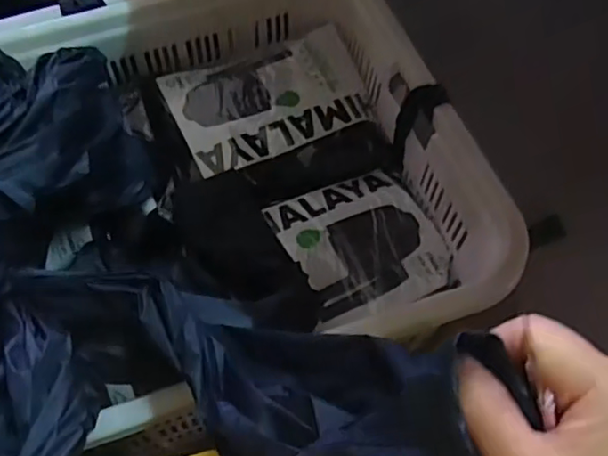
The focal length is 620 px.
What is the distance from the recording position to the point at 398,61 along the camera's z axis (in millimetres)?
830

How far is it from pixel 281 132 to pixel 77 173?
12.18 inches

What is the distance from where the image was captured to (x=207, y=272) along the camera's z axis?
0.789 metres

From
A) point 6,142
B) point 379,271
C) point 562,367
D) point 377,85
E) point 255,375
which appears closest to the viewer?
point 562,367

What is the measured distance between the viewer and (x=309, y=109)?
880mm

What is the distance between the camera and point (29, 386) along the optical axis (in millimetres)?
432

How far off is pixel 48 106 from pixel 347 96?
1.363 feet

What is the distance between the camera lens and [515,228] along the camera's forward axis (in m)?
0.687

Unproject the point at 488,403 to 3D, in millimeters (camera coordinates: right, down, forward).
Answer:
(68, 64, 229)

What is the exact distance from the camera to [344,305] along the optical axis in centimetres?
78.7

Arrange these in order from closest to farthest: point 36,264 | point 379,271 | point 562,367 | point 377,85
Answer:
1. point 562,367
2. point 36,264
3. point 379,271
4. point 377,85

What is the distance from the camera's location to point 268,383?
1.587 ft

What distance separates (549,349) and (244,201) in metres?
0.623

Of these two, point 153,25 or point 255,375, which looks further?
point 153,25

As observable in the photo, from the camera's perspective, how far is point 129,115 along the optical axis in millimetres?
892

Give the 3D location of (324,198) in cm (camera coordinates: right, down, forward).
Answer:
(2.8, -4.1, 86.2)

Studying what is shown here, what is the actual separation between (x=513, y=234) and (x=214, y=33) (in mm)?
538

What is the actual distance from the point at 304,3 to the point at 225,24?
12.6 cm

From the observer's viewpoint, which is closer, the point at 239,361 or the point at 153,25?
the point at 239,361

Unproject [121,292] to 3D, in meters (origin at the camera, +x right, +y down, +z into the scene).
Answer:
(-0.165, 0.058, 0.550)

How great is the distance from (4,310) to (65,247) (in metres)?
0.410

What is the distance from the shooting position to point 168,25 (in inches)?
35.89

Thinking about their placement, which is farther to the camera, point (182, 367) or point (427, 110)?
point (427, 110)
